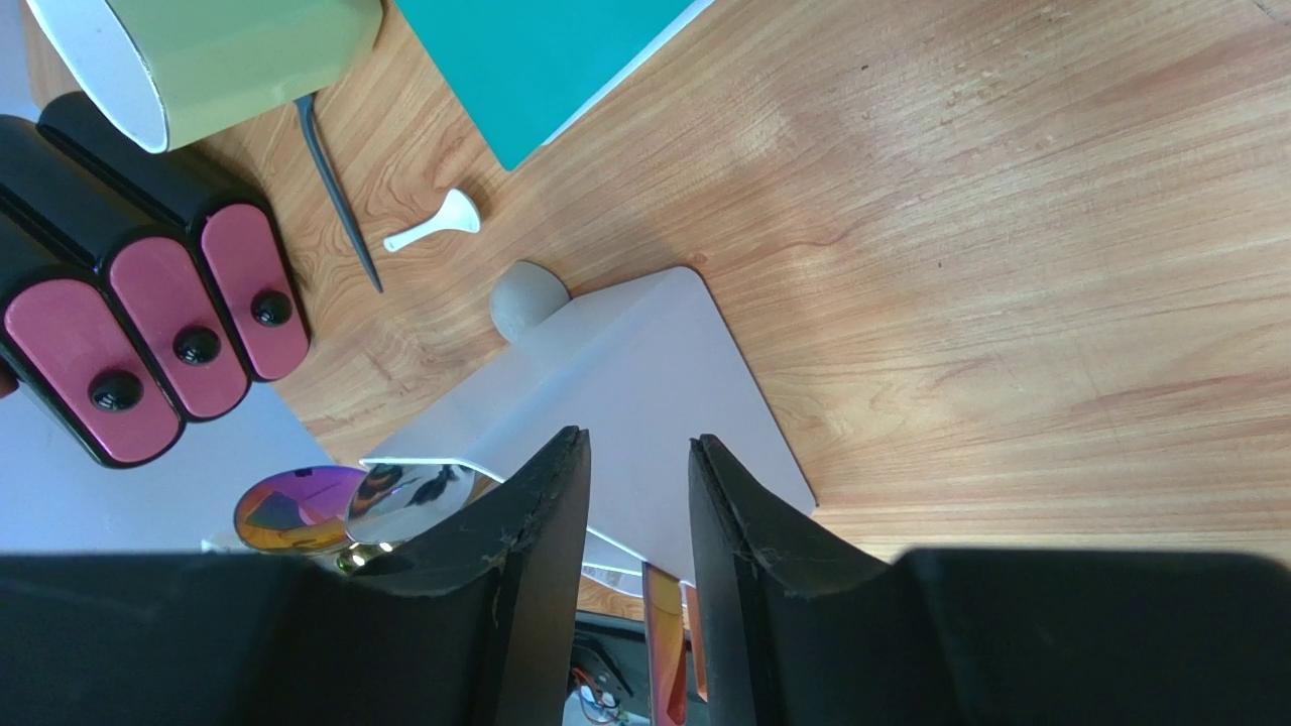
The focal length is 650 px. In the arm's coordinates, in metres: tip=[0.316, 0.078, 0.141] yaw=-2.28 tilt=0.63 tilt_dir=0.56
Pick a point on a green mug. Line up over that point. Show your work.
Green mug: pixel (186, 64)
Where the gripper would land: (844, 214)
Gap right in the picture ≈ -0.214 m
Gap up in the picture ≈ 0.043 m
Picture right, in the arm's axes = (cos(yaw), sin(yaw)) = (cos(-2.28), sin(-2.28)) = (-0.651, -0.759)
Picture up, in the arm's axes = (-sin(yaw), cos(yaw)) = (0.759, -0.651)
Move = gap right × picture right + gap up × picture up = -0.214 × (-0.651, -0.759) + 0.043 × (0.759, -0.651) = (0.172, 0.134) m
Target = tip + move = (0.316, 0.078) + (0.172, 0.134) = (0.488, 0.212) m
Distance to move = √(0.172² + 0.134²) = 0.218 m
Lined up to begin with (within 0.02 m)? 0.218 ≥ 0.02, so no
